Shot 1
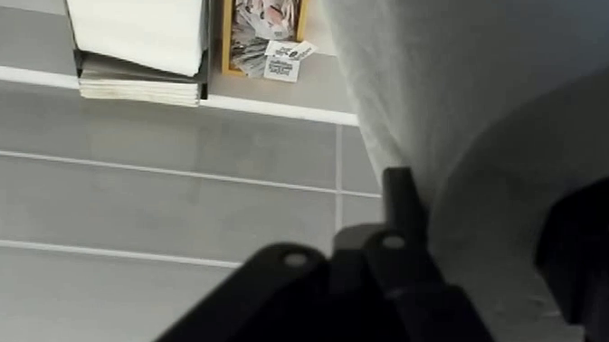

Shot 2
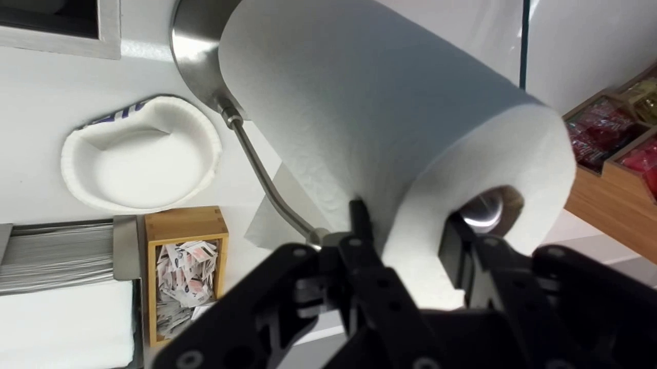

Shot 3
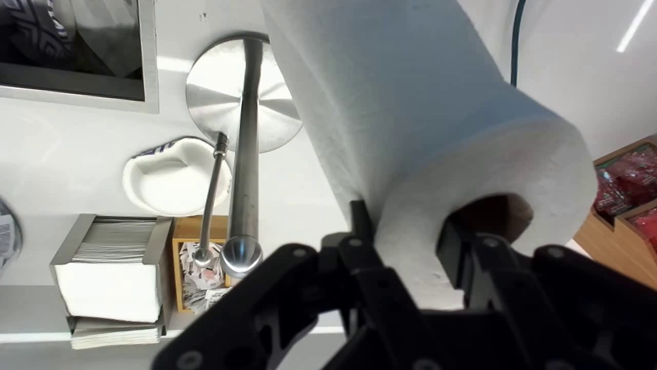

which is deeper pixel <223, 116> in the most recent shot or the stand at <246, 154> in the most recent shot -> Pixel <223, 116> in the most recent shot
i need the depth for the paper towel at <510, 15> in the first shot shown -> 12.4 cm
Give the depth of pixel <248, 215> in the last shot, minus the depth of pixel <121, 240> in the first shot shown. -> -35.7 cm
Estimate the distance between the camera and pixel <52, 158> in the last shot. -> 53.9 cm
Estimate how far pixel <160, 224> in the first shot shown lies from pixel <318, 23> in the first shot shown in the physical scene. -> 29.8 cm
